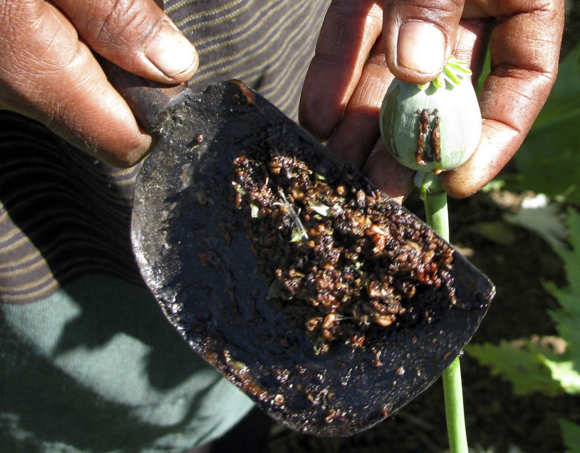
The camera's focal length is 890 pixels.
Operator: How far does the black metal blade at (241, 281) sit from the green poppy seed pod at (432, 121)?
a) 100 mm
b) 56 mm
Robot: a
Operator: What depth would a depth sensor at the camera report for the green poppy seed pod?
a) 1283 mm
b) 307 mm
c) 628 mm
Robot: b
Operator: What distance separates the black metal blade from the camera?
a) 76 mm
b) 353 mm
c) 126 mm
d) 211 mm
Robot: b
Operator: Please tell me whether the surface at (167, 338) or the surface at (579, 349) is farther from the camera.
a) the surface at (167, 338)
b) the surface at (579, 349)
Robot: b
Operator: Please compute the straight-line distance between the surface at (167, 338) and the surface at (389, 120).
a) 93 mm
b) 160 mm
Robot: b
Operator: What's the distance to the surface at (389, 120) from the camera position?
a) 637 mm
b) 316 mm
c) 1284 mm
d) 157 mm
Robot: b
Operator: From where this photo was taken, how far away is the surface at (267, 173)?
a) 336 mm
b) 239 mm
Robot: a
